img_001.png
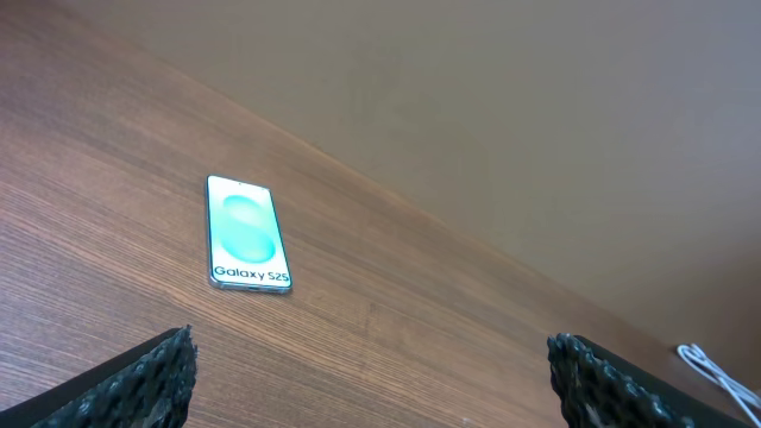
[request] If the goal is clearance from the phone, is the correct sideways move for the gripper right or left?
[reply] right
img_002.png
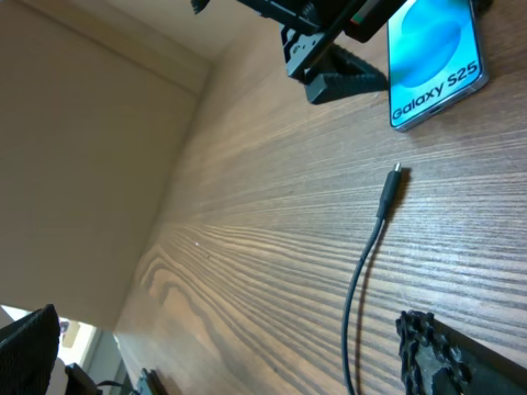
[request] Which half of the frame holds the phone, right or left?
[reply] right
